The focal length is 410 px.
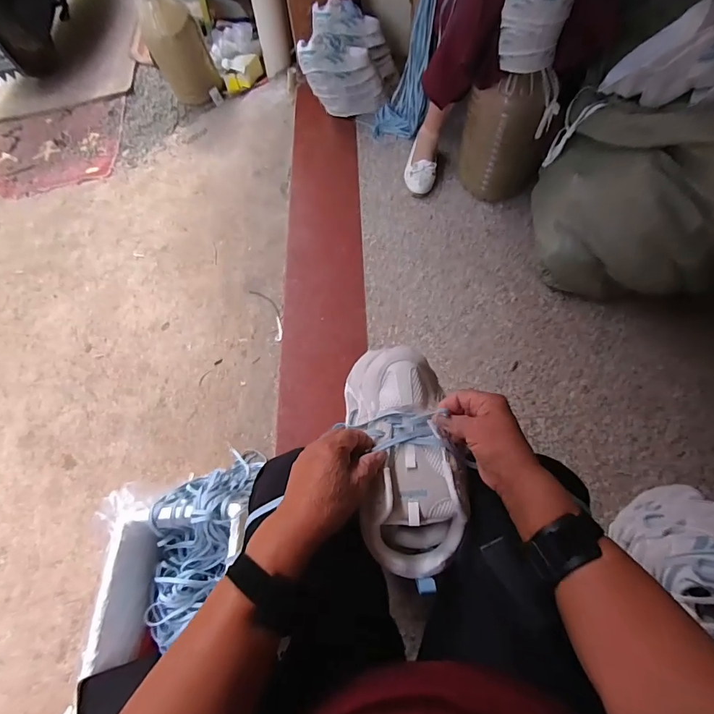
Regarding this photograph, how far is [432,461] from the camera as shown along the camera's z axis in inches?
16.64

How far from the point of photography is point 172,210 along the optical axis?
1335 millimetres

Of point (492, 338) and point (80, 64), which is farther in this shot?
point (80, 64)

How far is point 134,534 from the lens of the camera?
73.7 centimetres

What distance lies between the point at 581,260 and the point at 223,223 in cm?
99.7

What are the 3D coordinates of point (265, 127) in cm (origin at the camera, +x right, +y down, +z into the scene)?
(-31.2, -78.8, 143.6)

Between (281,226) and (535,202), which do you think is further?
(281,226)

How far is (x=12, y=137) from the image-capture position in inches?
63.27

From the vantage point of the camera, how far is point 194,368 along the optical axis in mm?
1062

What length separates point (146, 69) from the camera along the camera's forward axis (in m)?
1.728

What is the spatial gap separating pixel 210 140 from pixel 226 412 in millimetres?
1064

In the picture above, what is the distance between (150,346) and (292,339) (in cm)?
41.0

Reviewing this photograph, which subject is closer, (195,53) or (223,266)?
(223,266)

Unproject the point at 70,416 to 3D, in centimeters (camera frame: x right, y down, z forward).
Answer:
(-73.0, 15.2, 105.7)

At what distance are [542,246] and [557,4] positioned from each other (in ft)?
1.529

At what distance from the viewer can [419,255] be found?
112.9cm

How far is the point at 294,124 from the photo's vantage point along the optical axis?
54.94 inches

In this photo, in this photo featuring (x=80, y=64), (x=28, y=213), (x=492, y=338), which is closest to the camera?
(x=492, y=338)

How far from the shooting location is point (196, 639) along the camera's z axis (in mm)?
292

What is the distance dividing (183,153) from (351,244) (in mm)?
800

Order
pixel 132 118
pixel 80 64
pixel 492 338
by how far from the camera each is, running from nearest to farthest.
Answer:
pixel 492 338 < pixel 132 118 < pixel 80 64

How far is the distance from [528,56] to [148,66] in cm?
157.9

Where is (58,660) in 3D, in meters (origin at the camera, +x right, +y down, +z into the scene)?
(-0.594, 0.605, 0.815)
